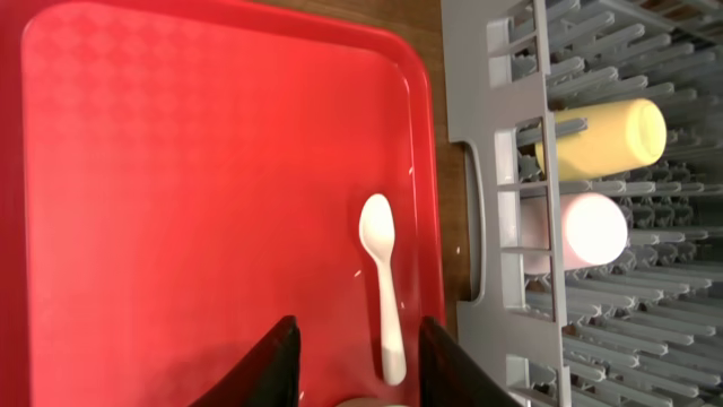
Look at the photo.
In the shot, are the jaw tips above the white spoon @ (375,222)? no
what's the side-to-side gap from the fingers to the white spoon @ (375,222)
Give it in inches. right: 0.4in
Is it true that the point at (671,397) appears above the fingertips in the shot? no
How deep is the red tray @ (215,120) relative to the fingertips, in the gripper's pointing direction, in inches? 7.3in
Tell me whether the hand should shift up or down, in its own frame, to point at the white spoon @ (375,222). down
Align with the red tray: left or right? left
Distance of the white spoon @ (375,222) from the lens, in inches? 11.7in
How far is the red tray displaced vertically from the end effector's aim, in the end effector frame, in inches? up: 0.5in
